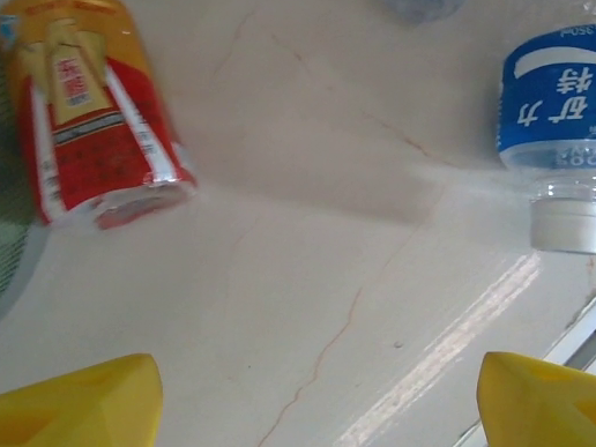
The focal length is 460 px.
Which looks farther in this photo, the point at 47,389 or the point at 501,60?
the point at 501,60

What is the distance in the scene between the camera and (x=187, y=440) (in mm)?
219

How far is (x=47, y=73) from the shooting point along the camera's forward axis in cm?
17.5

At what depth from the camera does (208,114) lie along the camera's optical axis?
0.759 ft

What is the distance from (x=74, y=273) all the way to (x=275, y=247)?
3.90 inches

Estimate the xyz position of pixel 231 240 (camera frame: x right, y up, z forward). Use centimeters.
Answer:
(-3.3, -0.8, 22.6)

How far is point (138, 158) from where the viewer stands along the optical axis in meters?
0.173

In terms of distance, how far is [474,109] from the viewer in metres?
0.230

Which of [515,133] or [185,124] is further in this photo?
[185,124]

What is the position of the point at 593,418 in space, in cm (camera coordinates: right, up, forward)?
(4.6, -3.0, 7.0)

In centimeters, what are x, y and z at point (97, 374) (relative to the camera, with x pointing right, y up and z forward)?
(-3.6, -2.7, 8.4)

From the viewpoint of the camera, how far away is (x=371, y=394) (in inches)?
8.67

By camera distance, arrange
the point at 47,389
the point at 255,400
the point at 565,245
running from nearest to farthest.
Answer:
the point at 47,389 → the point at 565,245 → the point at 255,400

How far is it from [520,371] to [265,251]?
0.157 m

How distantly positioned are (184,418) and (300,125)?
15.4 cm

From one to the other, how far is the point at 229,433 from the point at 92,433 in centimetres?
16.4

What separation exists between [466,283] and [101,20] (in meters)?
0.203

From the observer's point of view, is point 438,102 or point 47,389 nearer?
point 47,389

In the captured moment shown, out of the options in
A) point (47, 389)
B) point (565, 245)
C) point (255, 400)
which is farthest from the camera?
point (255, 400)

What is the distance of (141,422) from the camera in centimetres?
8.7

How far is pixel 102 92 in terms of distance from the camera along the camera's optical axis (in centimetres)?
17.5

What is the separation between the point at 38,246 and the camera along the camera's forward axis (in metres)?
0.226

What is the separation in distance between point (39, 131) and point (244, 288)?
111mm
